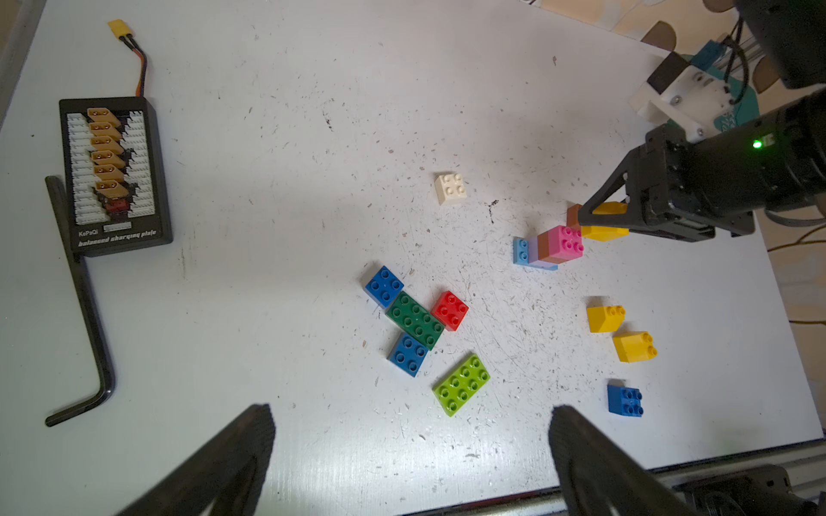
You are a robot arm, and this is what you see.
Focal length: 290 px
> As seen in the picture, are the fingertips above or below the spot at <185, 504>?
above
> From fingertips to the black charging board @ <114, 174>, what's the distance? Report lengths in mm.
344 mm
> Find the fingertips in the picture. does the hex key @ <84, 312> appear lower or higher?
higher
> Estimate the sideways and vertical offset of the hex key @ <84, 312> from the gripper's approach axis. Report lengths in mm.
left by 286 mm, down by 65 mm
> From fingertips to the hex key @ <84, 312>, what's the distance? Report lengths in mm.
326 mm
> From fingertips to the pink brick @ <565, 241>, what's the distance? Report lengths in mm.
309 mm
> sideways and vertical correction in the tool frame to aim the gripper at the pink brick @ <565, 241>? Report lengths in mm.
right by 181 mm, down by 48 mm
